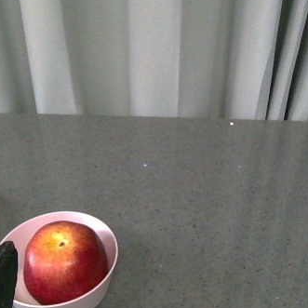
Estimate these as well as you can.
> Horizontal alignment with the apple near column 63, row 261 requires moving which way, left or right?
Left, that's it.
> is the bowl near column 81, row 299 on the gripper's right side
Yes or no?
No.
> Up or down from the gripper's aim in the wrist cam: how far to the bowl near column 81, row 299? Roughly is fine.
About 0.20m down.
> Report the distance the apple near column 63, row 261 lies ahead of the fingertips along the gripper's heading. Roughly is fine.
Around 0.17m forward.
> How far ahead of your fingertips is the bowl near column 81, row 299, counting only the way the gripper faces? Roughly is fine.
Close to 0.15m.
